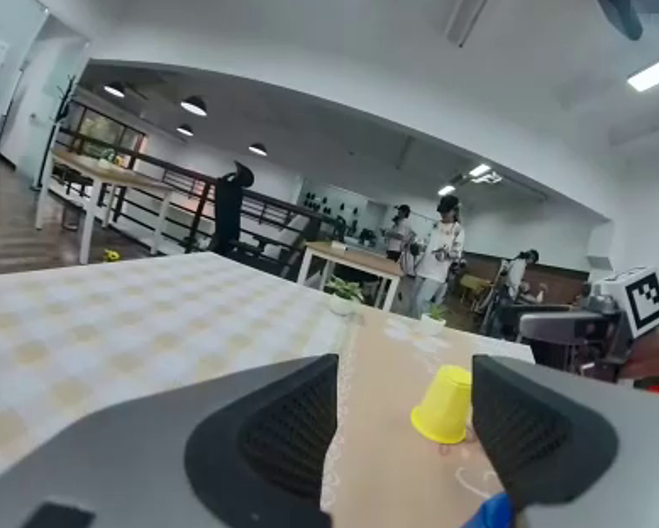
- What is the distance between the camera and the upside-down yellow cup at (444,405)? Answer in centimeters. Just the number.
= 25.8
